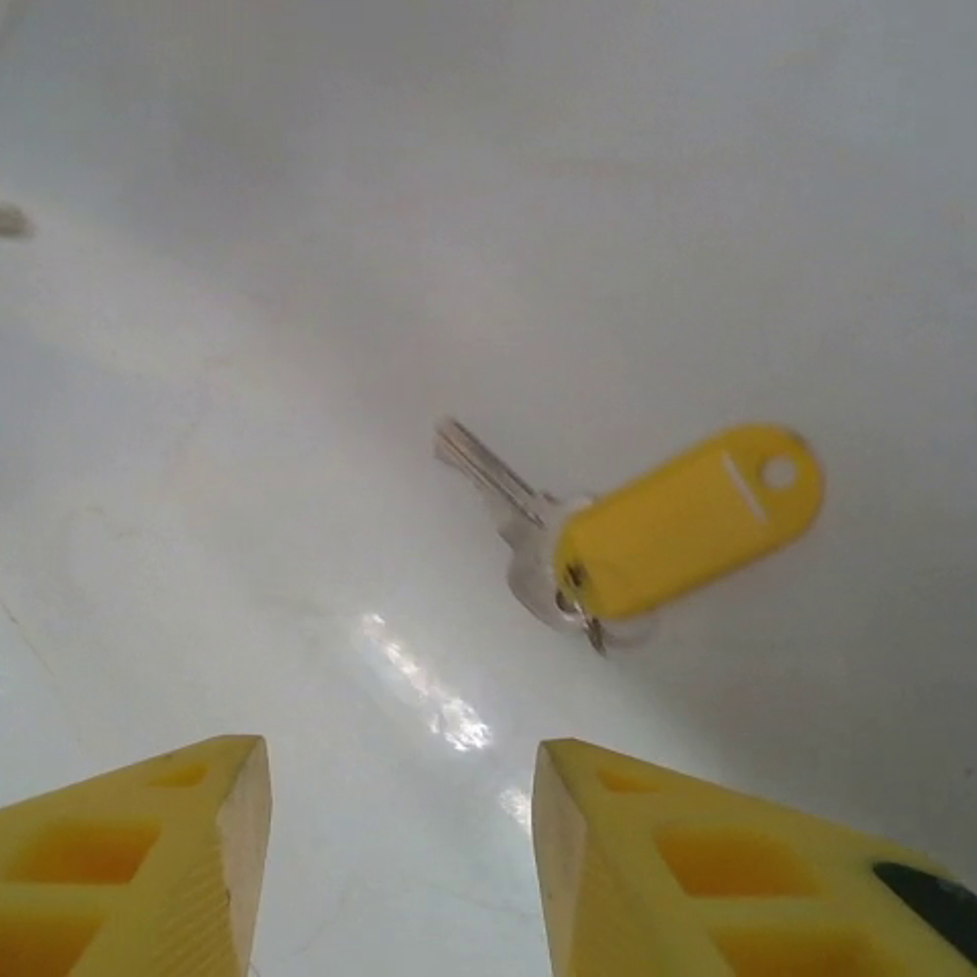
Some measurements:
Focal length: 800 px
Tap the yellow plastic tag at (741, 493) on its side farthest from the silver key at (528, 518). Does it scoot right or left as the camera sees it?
Left.
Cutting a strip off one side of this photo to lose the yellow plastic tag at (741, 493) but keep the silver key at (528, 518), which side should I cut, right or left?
Right.
